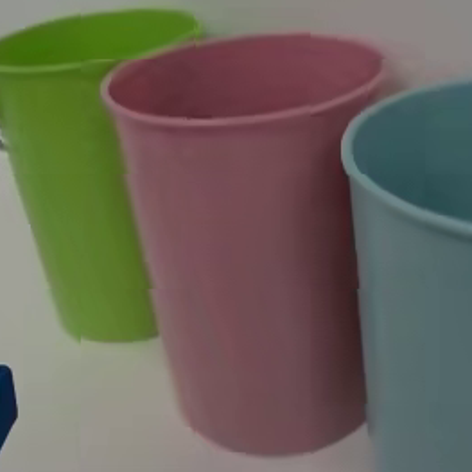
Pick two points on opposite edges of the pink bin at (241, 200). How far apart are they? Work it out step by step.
Actual size ≈ 26.1 cm
Edges: (243, 38), (243, 451)
Apparent size = 451 − 38 = 413 px
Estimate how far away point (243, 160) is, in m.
0.338
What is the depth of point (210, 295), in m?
0.385
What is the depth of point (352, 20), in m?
0.453
